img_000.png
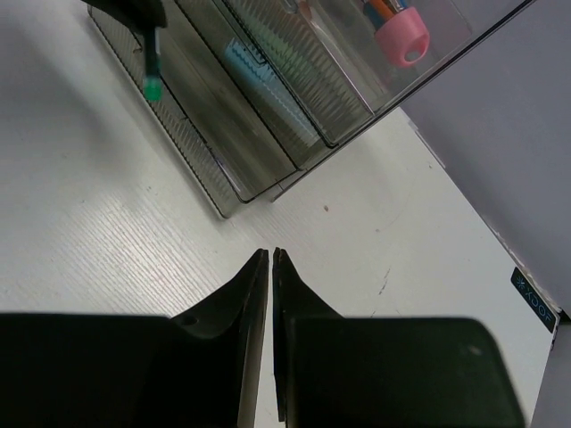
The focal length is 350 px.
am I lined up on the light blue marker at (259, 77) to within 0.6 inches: no
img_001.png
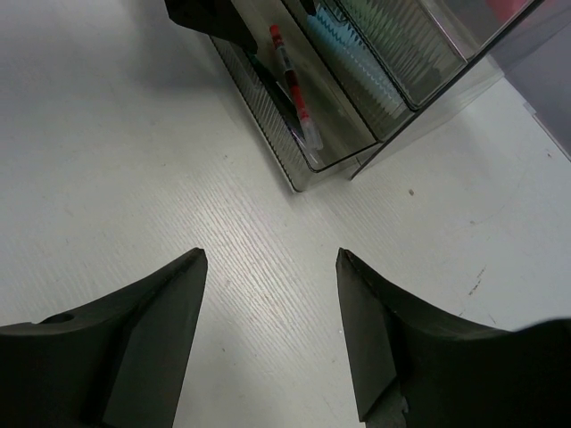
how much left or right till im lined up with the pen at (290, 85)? 0.4 inches right
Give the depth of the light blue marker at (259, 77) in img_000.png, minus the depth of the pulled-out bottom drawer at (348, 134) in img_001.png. -2.4 inches
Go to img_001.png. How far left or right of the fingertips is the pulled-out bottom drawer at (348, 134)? 2.7 inches right
